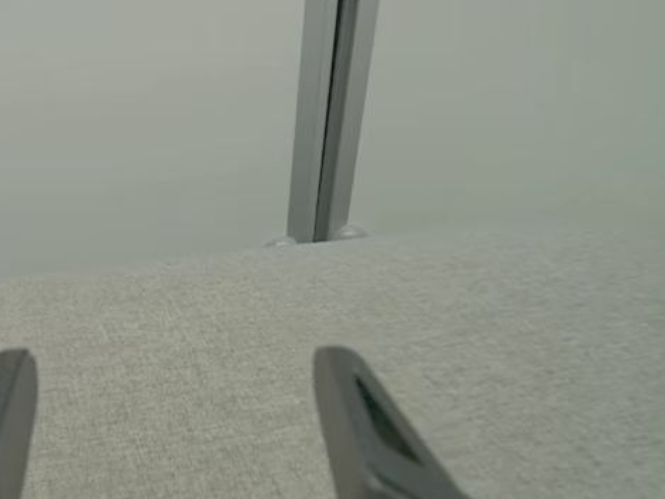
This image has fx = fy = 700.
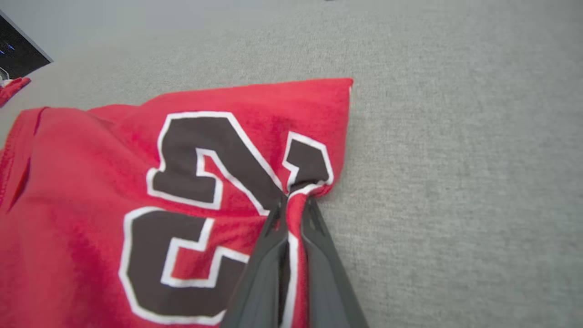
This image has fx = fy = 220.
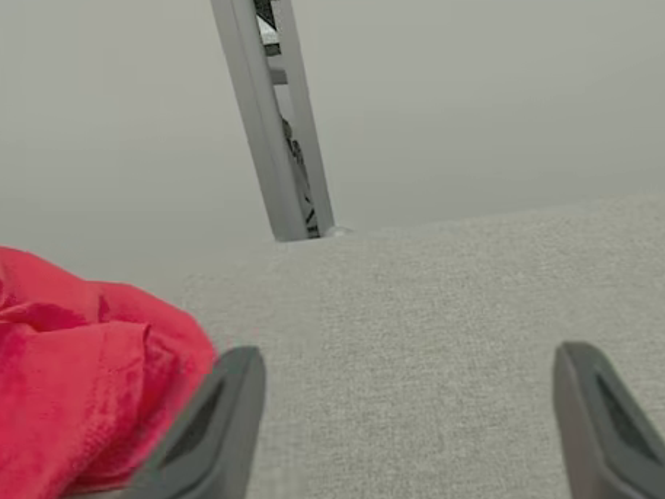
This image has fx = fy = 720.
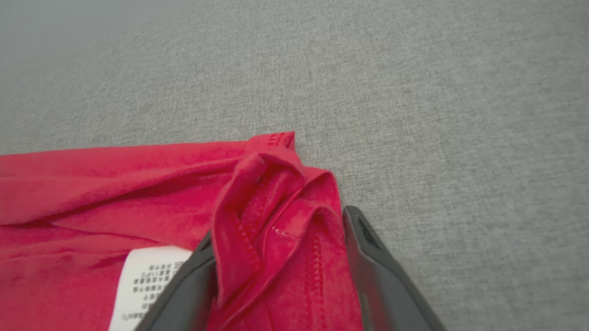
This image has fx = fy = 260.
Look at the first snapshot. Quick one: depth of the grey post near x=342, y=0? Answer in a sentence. Relative to the camera, the grey post near x=342, y=0 sits at a depth of 60.7cm.
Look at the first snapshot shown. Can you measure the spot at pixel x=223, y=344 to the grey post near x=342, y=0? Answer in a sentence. The segment joining the spot at pixel x=223, y=344 and the grey post near x=342, y=0 has a length of 43.7cm.
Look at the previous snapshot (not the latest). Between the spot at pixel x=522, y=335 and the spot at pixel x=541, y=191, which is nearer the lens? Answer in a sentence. Of the two, the spot at pixel x=541, y=191 and the spot at pixel x=522, y=335, the one nearest the camera is the spot at pixel x=522, y=335.
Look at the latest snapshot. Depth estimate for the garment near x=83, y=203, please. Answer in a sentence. The estimated depth of the garment near x=83, y=203 from the camera is 11.2cm.
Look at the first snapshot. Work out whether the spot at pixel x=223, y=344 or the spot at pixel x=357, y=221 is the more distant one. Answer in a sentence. Between the spot at pixel x=223, y=344 and the spot at pixel x=357, y=221, the object deeper in the scene is the spot at pixel x=357, y=221.
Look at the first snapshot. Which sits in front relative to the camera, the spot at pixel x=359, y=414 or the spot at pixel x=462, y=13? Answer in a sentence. Between the spot at pixel x=359, y=414 and the spot at pixel x=462, y=13, the lens is nearest to the spot at pixel x=359, y=414.
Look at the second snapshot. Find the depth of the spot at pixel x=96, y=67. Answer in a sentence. Seen from the camera, the spot at pixel x=96, y=67 lies at a depth of 27.6cm.
